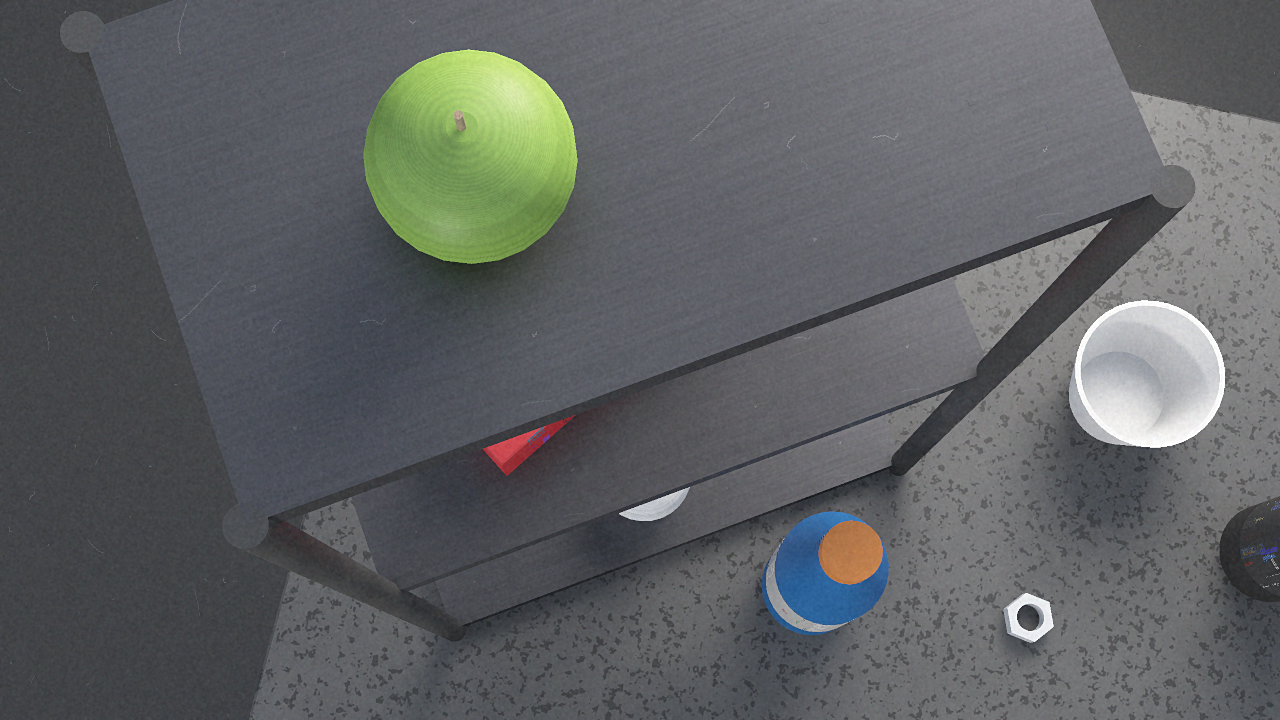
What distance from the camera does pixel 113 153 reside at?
6.550 ft

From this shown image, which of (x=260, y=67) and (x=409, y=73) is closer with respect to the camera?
(x=409, y=73)

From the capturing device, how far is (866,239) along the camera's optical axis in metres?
0.553

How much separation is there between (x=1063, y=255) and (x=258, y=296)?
0.737 metres

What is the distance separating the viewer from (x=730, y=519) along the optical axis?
3.710ft

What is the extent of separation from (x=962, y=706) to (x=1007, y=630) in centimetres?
5.4

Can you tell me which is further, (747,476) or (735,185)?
(747,476)

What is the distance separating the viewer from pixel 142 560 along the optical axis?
191.3 cm

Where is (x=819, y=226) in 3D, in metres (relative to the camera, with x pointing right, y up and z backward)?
(0.053, 0.040, -0.554)

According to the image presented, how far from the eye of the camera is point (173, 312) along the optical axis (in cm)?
196.3

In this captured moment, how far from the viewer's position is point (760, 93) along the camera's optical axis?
1.845 feet

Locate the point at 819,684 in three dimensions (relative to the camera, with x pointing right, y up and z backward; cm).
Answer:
(10.9, -19.7, -112.8)

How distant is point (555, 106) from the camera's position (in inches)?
20.41

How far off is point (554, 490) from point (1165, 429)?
0.458 meters

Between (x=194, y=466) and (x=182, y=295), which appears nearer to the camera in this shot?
(x=182, y=295)

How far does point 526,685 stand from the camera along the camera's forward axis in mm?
1128

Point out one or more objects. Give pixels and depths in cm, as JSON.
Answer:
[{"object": "nut", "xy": [1042, 613], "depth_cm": 112.5}, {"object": "bottle", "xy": [825, 573], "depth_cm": 93.3}]

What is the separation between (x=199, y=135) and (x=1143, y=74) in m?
1.620
